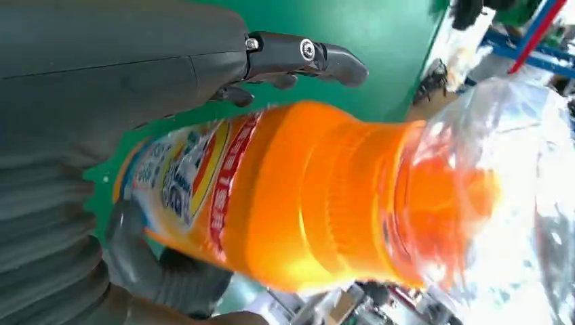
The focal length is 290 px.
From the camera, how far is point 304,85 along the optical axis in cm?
43.4

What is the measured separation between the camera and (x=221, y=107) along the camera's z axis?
1.115 feet

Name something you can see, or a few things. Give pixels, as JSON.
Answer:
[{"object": "bottle", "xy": [305, 196]}]

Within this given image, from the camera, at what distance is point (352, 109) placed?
0.61 meters
